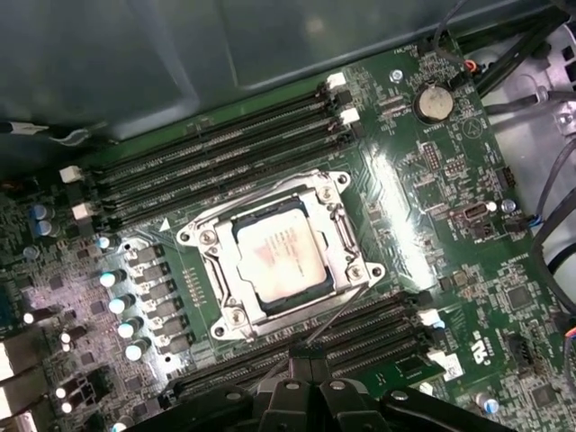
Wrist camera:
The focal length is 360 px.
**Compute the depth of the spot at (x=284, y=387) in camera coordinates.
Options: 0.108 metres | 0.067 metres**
0.108 metres

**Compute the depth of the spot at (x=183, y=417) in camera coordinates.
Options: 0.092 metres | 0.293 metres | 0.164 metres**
0.092 metres

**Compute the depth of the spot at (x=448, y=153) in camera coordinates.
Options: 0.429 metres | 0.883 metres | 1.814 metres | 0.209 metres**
0.209 metres

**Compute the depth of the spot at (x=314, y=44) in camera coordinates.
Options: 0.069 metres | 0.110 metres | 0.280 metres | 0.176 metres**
0.176 metres

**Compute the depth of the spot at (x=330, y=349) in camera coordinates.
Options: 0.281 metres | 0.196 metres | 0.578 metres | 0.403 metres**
0.196 metres

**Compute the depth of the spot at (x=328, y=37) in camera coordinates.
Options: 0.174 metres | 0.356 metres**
0.174 metres

